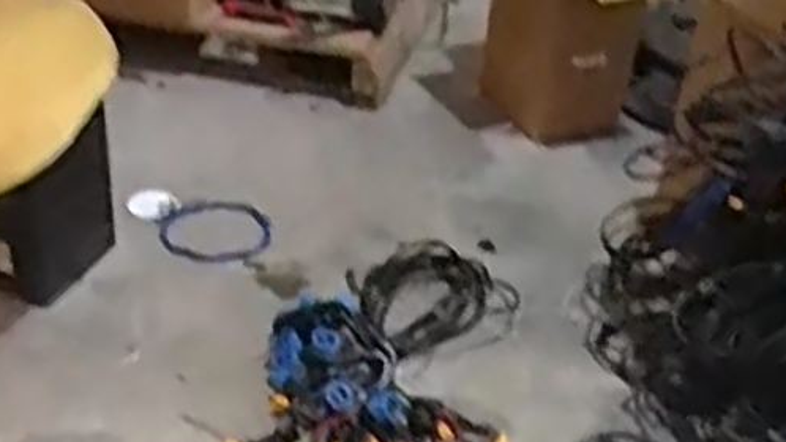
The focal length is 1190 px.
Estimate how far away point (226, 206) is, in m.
1.620
